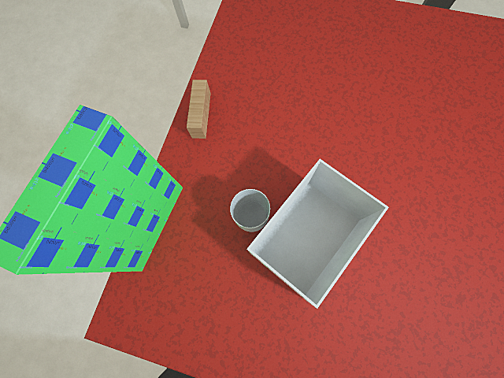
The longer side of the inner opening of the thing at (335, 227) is 6 inches.
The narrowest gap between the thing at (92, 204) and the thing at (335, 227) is 6 inches.
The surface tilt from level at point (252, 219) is 0°.
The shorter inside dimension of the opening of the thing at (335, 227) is 4 inches.
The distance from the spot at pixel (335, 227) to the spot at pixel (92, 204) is 13 inches.
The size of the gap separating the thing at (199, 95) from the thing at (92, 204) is 4 inches.
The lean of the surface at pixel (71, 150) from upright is 90°.
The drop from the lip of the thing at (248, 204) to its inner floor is 3 inches.
